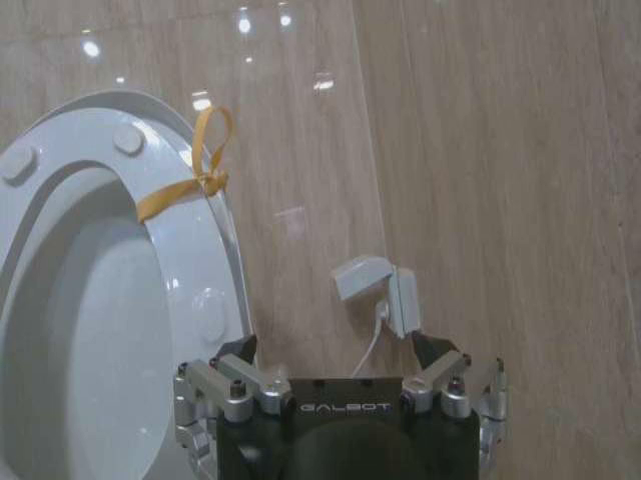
### 20 cm — is the spot at pixel (77, 301) closer than that to the camera? Yes or no?
No.

### ok so the spot at pixel (23, 246) and the spot at pixel (372, 210), which one is further away from the camera in this shot
The spot at pixel (372, 210).

### Would you say the spot at pixel (583, 28) is behind the spot at pixel (139, 231), depth-wise, from the camera's view? Yes or no?
No.

### Would you say the spot at pixel (175, 203) or the spot at pixel (194, 48) is farther from the camera?
The spot at pixel (194, 48).

